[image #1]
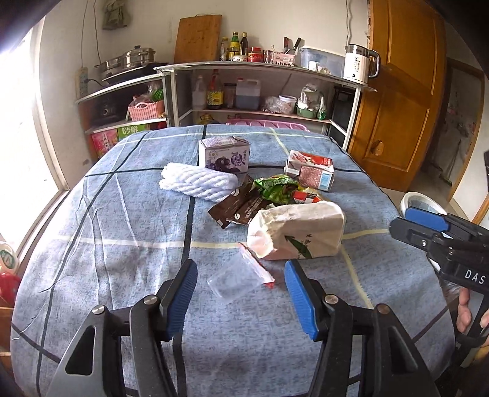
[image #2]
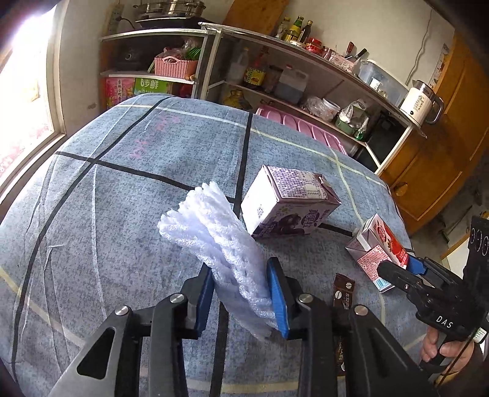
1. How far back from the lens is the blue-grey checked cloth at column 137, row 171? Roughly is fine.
~163 millimetres
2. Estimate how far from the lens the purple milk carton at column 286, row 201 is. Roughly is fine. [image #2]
~124 millimetres
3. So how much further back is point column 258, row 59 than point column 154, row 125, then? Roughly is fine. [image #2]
~552 millimetres
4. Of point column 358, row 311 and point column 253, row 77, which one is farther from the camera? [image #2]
Point column 253, row 77
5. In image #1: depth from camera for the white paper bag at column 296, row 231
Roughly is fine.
~163 millimetres
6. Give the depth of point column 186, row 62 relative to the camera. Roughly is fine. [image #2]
~611 millimetres
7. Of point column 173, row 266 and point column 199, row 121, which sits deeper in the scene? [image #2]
Point column 199, row 121
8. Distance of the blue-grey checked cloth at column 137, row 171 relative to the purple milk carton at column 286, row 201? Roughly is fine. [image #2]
~144 millimetres
